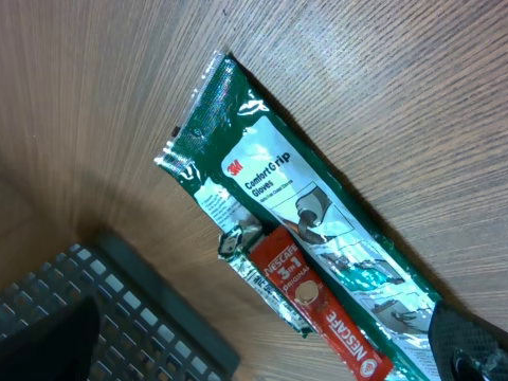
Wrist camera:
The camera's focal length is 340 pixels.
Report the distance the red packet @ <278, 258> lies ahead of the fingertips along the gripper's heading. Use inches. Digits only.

5.0

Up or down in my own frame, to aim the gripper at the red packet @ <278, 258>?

down

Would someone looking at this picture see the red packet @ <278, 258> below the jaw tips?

no

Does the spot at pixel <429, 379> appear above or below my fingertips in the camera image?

below

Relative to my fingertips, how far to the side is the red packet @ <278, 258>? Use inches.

right: 0.4

